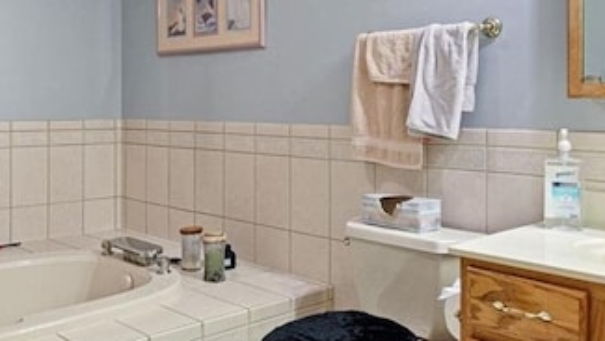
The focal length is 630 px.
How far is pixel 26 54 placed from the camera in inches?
116

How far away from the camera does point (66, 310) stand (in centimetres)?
198

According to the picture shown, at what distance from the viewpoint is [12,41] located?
2883 mm

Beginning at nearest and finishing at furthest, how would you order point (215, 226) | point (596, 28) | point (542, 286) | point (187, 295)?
point (542, 286), point (596, 28), point (187, 295), point (215, 226)

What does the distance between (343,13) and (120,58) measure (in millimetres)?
1518

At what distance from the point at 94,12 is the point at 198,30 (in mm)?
723

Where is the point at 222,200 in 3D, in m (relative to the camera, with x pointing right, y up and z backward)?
(-0.37, -0.14, -2.91)

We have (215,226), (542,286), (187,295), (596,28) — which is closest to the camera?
(542,286)

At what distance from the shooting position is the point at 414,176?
2260 millimetres

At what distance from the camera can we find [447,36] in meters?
2.05

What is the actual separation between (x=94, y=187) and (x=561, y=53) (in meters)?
2.35

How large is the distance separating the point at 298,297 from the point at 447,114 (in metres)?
0.87

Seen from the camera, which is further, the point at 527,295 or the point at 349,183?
the point at 349,183

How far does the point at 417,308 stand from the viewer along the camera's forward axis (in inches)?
80.3

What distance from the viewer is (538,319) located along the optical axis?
1.46 m

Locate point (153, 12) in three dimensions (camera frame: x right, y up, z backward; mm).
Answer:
(-779, 830, -3169)

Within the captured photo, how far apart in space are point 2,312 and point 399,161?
5.76 ft

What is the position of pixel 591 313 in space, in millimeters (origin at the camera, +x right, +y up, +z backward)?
(558, -278, -1406)

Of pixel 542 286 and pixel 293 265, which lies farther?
pixel 293 265

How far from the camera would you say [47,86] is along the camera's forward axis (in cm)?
305

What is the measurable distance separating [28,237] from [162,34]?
1234 millimetres

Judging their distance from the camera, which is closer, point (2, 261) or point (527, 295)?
point (527, 295)

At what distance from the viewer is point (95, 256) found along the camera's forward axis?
2.78 metres
